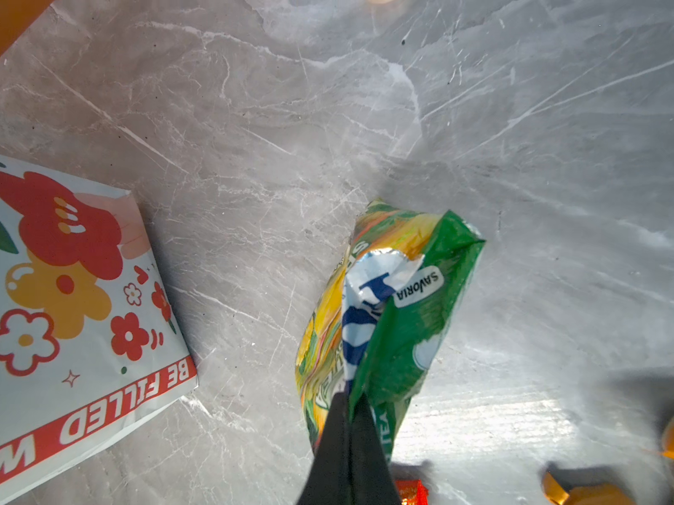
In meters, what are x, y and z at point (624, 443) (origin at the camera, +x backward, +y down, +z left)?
(-0.165, 0.107, -0.172)

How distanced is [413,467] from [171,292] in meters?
0.277

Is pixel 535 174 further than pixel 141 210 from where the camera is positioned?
No

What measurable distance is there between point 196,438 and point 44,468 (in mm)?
130

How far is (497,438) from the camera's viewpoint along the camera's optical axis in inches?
7.53

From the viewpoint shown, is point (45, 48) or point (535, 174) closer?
point (535, 174)

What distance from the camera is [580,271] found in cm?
17.3

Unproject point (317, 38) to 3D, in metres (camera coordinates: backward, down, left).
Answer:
(-0.248, -0.178, 0.017)

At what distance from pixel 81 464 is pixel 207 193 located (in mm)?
361

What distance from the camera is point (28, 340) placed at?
191 mm

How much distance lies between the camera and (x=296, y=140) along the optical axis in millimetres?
255

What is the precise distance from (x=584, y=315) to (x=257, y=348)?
253 mm

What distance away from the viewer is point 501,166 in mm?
191

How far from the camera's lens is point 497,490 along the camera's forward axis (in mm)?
191

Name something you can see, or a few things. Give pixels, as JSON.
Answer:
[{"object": "green-yellow snack packet", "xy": [395, 314]}]

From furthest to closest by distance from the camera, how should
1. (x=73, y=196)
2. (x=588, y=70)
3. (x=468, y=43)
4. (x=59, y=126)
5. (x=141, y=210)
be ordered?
1. (x=59, y=126)
2. (x=141, y=210)
3. (x=73, y=196)
4. (x=468, y=43)
5. (x=588, y=70)

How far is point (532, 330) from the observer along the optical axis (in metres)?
0.184

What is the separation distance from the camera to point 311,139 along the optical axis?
0.249 metres
